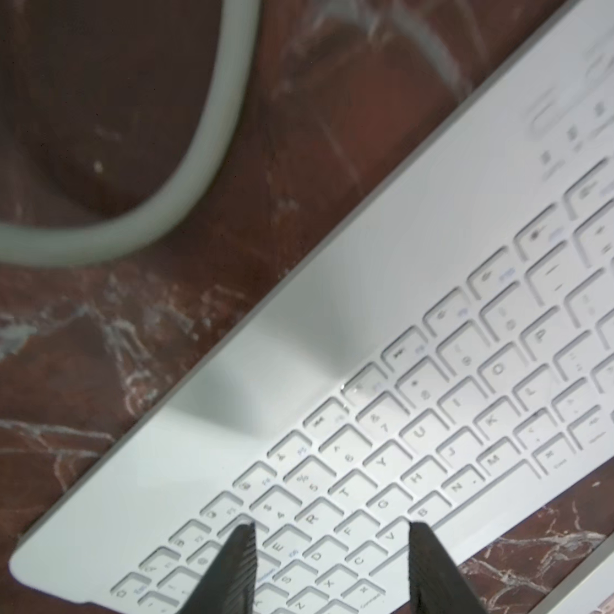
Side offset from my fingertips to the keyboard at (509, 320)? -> right: 5.7 cm
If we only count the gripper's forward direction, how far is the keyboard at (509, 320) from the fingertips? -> 4.4 cm
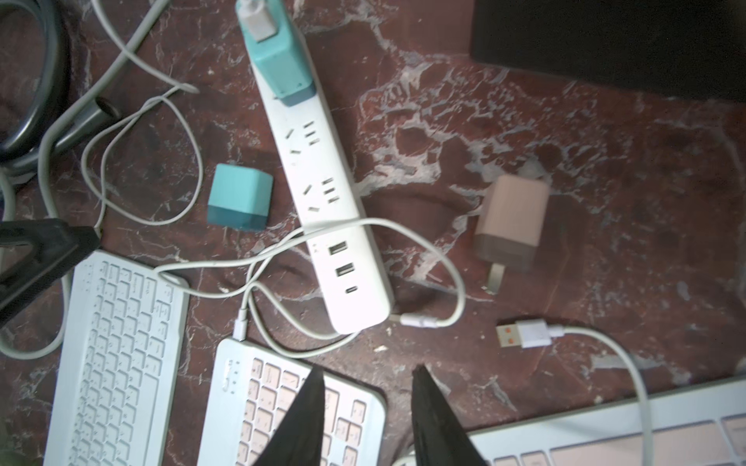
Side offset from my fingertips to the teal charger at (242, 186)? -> left: 9.6 cm
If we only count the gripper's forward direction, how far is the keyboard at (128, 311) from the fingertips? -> 13.0 cm
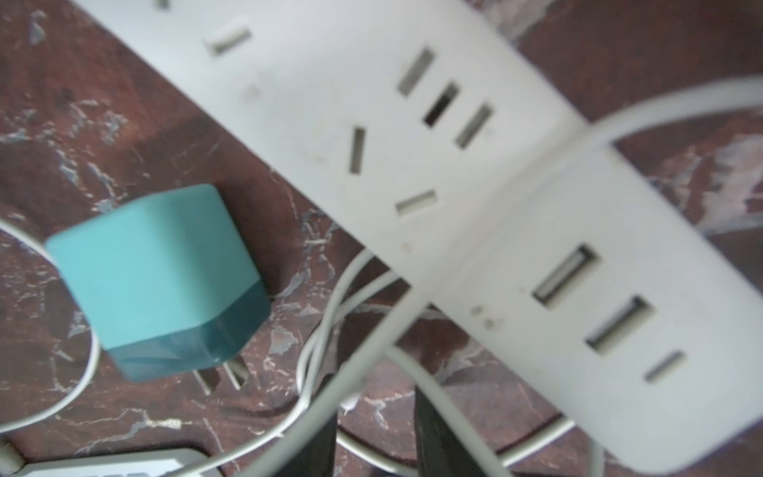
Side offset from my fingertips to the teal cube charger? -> left: 5.4 cm
